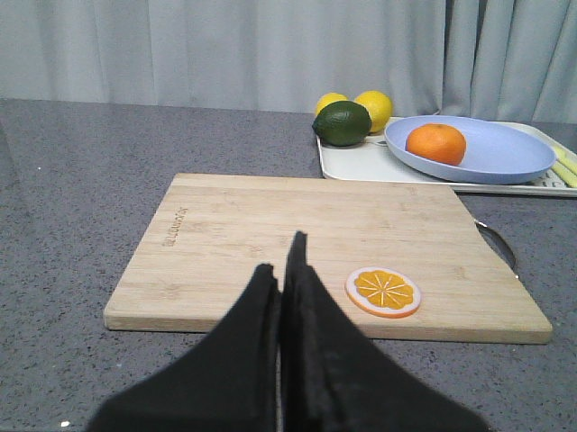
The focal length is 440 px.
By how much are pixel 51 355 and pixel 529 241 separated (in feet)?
1.46

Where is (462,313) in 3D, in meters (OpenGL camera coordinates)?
(0.131, -0.089, -0.337)

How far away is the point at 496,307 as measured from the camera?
1.132ft

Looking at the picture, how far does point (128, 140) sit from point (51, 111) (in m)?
0.21

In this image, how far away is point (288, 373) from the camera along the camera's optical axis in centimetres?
9.8

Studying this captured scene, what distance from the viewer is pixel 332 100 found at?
2.314ft

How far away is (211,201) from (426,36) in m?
0.51

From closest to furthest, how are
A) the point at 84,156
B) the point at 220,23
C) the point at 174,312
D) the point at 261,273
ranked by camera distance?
the point at 261,273 < the point at 174,312 < the point at 84,156 < the point at 220,23

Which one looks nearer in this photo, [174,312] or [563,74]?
[174,312]

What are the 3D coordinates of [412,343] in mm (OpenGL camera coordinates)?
(91, -109, -328)

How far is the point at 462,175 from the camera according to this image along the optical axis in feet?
1.79

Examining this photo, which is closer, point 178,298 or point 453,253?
point 178,298

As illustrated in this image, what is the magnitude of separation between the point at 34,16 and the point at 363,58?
0.56 metres

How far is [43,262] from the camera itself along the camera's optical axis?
39.3 cm

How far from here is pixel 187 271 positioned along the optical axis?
1.198ft

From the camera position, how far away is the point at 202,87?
809 mm

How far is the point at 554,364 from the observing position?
1.040 feet

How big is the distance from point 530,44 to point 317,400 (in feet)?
2.85

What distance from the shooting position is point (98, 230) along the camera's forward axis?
0.44m

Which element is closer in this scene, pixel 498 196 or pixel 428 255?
pixel 428 255

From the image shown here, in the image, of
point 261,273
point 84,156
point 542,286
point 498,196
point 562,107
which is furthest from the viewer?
point 562,107

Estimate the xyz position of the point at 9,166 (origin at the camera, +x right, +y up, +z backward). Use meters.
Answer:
(-0.356, 0.038, -0.567)
